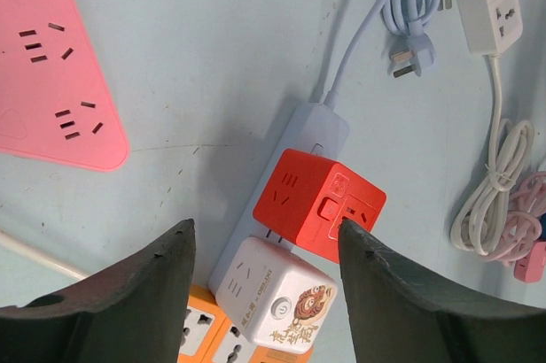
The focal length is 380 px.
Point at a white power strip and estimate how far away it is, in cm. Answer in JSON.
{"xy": [315, 134], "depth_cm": 30.1}
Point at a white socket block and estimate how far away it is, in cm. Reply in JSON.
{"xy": [274, 294], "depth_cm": 23.8}
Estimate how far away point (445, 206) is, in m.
0.449
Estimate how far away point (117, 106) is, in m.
0.249
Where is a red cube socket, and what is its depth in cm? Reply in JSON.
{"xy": [318, 194], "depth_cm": 23.7}
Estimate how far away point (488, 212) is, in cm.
45.8
